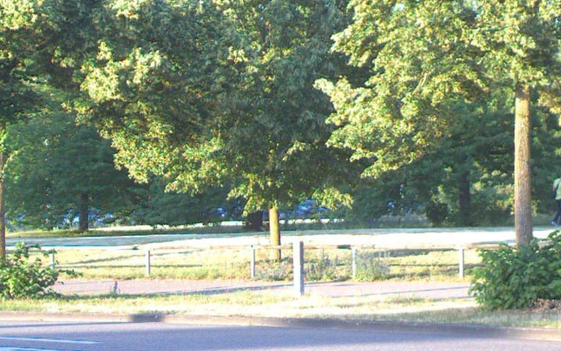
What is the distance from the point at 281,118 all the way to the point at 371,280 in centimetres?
355

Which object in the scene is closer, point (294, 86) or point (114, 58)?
point (114, 58)

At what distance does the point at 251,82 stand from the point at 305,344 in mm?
11407

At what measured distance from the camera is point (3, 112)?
113 ft

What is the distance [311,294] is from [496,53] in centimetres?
626

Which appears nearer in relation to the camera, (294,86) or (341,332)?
(341,332)

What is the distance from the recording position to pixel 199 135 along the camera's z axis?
35520 millimetres

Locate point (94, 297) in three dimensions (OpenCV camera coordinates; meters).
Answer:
(-3.14, 2.03, 34.69)

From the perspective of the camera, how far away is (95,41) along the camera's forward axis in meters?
34.0

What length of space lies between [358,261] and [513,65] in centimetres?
1523

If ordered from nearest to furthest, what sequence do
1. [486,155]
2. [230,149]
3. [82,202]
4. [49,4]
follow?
[49,4]
[230,149]
[486,155]
[82,202]

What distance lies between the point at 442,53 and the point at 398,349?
6547 millimetres

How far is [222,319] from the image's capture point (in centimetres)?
2905

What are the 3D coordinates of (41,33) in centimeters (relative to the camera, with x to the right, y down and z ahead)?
(-385, -227, 3318)

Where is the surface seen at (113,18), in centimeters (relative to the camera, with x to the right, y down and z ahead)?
(-273, -256, 3379)

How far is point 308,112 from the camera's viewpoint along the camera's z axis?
3973cm

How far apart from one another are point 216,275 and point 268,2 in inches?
212

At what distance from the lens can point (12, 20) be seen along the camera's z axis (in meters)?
32.5

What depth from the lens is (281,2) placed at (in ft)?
134

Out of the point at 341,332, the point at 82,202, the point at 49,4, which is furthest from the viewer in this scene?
the point at 82,202

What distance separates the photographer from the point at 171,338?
25.0m

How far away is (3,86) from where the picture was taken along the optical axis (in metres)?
34.4

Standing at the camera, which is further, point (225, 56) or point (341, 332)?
point (225, 56)
